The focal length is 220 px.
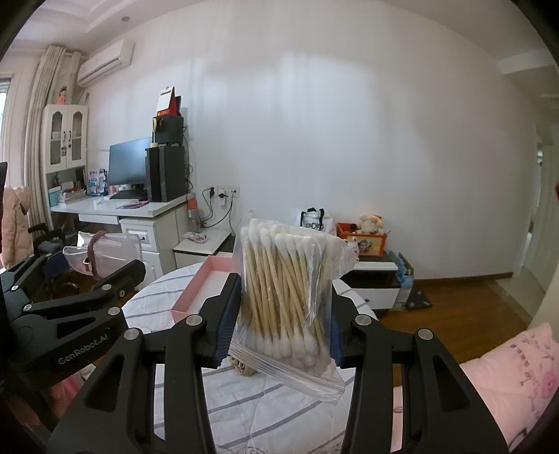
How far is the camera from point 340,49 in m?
1.18

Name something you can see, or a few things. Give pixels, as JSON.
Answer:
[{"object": "table", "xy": [265, 412]}]

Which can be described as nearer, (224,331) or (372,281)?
(224,331)

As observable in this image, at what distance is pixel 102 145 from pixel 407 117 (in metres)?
2.93

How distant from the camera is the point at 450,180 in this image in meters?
1.35

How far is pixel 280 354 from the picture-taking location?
94mm

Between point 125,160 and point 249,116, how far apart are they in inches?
46.23

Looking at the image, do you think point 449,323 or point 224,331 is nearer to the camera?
point 224,331

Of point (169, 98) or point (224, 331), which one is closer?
point (224, 331)

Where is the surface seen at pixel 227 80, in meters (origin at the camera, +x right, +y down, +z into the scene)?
(-0.382, -1.119, 1.363)

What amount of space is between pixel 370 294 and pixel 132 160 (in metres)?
2.16

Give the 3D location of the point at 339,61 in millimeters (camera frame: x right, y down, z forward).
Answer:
(469, -1222, 1217)

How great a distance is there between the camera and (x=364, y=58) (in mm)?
1174

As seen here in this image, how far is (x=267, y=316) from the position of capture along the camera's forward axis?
99 millimetres

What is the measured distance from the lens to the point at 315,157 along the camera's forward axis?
1.47 meters

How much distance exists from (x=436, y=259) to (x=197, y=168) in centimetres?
225.0

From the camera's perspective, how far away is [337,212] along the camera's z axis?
1568 mm

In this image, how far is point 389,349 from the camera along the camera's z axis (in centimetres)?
5.5
